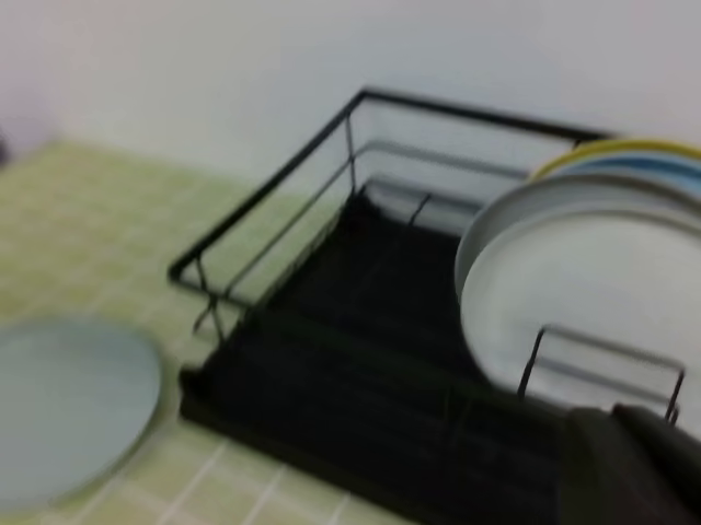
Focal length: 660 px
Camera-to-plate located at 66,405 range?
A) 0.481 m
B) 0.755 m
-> A) 0.481 m
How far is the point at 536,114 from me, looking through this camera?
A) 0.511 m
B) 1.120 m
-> A) 0.511 m
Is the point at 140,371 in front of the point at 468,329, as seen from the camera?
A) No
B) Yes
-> A) No
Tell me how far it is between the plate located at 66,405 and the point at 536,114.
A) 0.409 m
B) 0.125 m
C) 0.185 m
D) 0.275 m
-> A) 0.409 m
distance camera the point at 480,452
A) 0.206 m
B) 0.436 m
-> B) 0.436 m
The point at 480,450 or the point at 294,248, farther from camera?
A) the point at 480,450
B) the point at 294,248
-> B) the point at 294,248
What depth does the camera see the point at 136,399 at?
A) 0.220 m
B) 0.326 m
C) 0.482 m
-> C) 0.482 m
